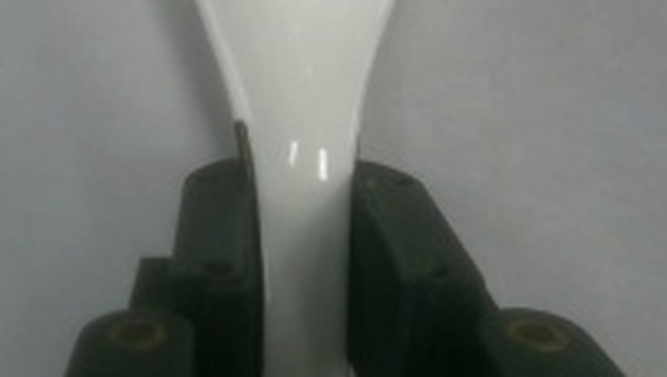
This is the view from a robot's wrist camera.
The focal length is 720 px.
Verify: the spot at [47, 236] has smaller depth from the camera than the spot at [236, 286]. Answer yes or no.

No.

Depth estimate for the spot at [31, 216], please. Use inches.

4.3 inches.

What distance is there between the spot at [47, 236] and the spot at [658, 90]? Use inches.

3.9 inches.

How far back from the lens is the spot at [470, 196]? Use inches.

4.6 inches.

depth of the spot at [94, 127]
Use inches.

4.3 inches.

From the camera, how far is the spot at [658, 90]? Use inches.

4.7 inches.

